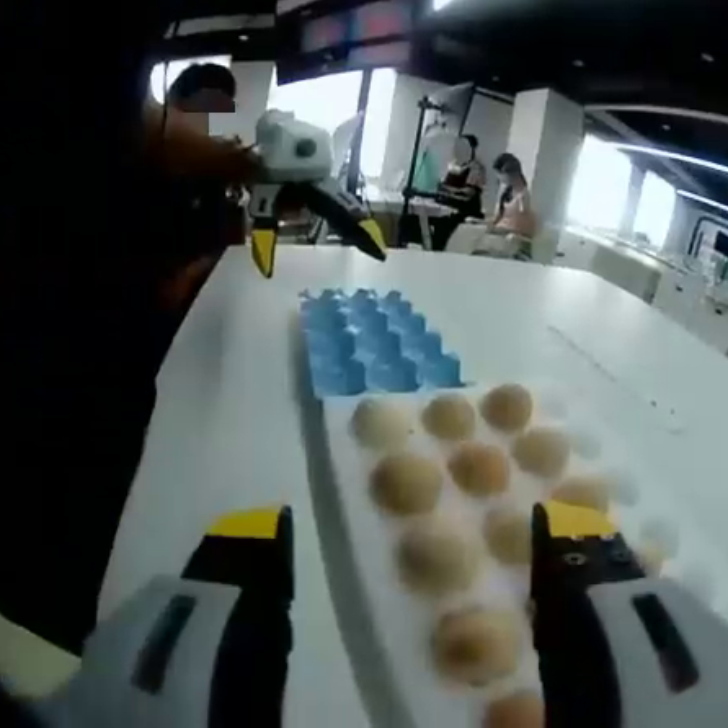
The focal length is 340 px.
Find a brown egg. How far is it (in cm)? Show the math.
Position in the image: (508, 405)
Endpoints: (490, 425), (526, 389)
Apparent size = √((526 − 490)² + (425 − 389)²) = 51 px
Real size ≈ 3.9 cm
Distance from the camera = focal length × real size / apparent size = 340 × 3.9 / 51 = 26.0 cm
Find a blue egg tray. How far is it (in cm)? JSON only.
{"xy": [369, 343], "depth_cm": 33.6}
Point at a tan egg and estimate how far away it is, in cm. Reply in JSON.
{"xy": [405, 479], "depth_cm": 18.4}
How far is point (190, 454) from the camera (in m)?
0.20
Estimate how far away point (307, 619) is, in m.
0.13
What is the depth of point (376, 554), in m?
0.15
